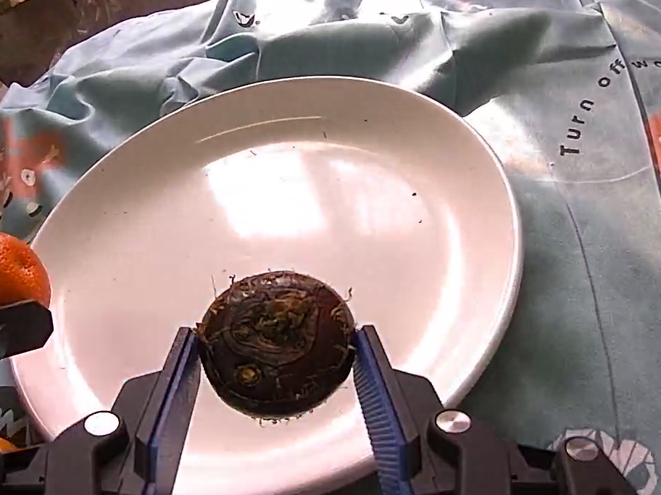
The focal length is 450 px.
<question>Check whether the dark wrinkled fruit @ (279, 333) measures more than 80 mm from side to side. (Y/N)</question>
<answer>N</answer>
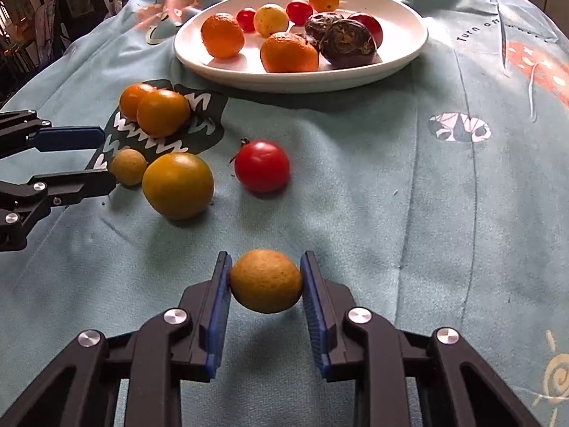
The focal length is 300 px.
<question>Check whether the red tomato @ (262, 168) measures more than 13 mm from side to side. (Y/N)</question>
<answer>Y</answer>
